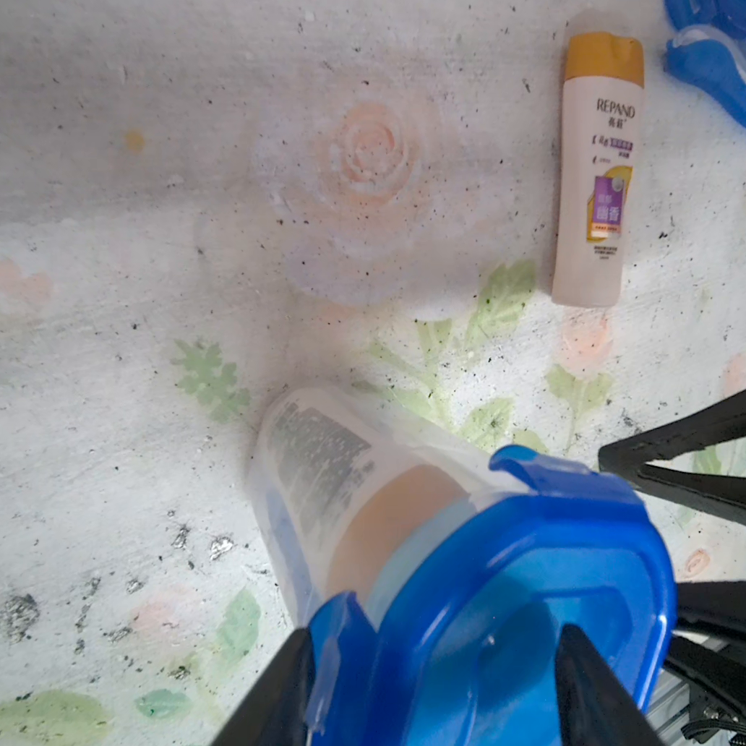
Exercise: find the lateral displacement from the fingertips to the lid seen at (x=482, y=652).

right: 0.8 centimeters

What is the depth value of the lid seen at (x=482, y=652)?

9.0 centimeters

